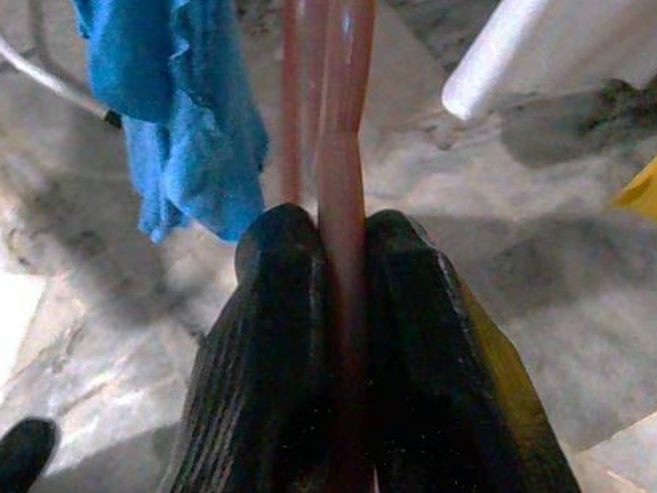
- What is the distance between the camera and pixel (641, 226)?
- Around 92.3 centimetres.
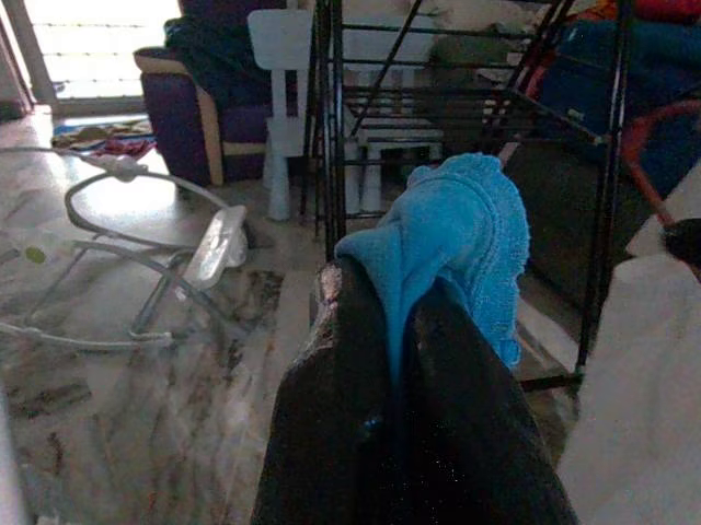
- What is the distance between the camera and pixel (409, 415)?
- Around 6.5 centimetres.
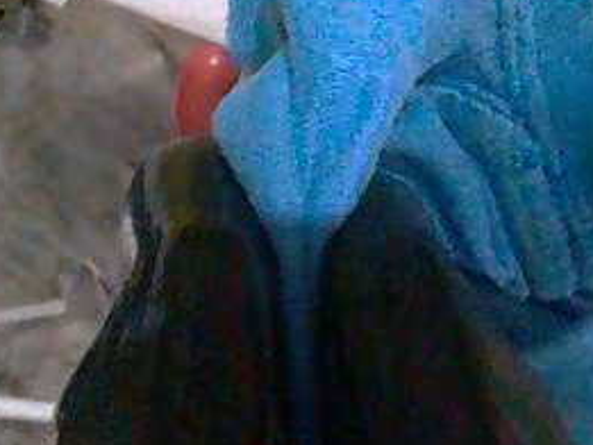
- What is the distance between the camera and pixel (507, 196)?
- Around 11.1 centimetres.
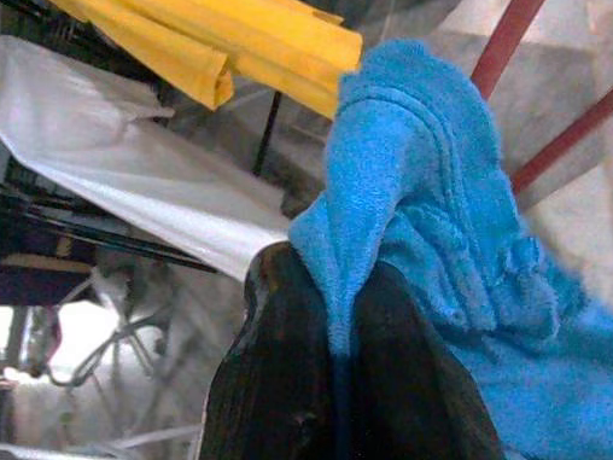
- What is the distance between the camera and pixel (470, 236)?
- Around 10.1 centimetres.
